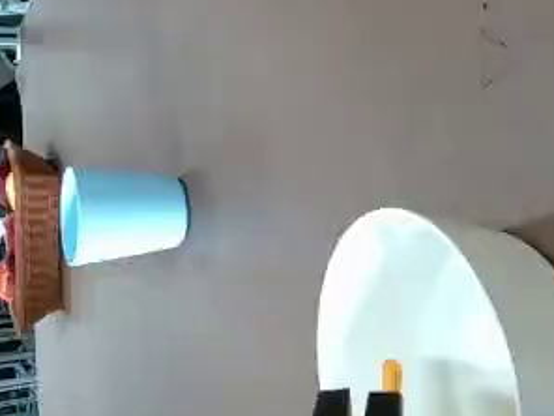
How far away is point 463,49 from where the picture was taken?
10.56 inches

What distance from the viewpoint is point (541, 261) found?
0.737ft

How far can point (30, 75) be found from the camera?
4.782 feet

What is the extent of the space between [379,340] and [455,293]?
3.8 cm

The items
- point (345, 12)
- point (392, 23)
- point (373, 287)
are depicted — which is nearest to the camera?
point (373, 287)

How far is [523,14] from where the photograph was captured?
23.6 cm

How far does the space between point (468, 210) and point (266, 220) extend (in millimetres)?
198

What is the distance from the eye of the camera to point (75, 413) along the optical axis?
1.158 m

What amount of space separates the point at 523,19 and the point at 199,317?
1.329 feet

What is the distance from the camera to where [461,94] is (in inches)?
10.63

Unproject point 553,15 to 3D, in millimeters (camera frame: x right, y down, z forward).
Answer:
(90, -63, 223)

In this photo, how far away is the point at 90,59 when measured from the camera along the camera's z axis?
92.1 cm

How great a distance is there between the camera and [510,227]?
250mm

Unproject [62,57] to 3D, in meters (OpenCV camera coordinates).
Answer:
(-0.309, -0.223, 1.122)

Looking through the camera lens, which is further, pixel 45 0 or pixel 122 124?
pixel 45 0

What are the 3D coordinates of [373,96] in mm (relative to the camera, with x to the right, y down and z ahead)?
(45, -51, 330)

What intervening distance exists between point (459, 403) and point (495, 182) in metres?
0.083

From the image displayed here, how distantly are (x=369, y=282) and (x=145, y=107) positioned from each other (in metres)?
0.473

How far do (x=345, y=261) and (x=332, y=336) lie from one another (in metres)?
0.033

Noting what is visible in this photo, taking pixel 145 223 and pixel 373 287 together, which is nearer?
pixel 373 287

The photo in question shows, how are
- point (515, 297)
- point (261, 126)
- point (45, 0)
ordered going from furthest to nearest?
point (45, 0) > point (261, 126) > point (515, 297)

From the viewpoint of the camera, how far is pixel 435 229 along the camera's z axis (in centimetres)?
21.6

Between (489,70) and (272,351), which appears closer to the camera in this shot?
(489,70)
